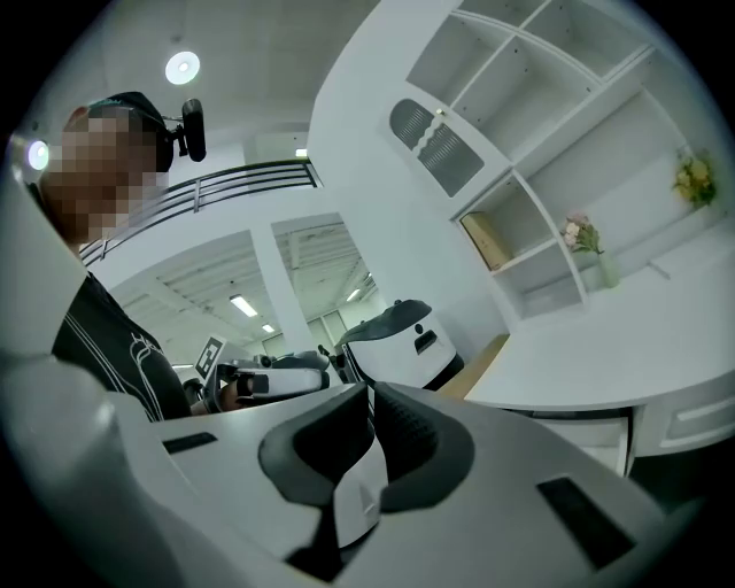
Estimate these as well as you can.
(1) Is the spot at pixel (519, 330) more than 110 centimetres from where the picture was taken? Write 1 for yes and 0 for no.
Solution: 0
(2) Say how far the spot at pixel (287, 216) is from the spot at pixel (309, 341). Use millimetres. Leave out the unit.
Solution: 1344
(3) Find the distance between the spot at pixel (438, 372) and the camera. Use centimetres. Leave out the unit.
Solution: 86.4
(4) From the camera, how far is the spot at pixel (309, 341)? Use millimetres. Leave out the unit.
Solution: 1384
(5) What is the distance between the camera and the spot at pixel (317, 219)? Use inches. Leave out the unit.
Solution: 75.4
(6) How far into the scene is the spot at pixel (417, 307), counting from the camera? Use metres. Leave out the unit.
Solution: 0.975
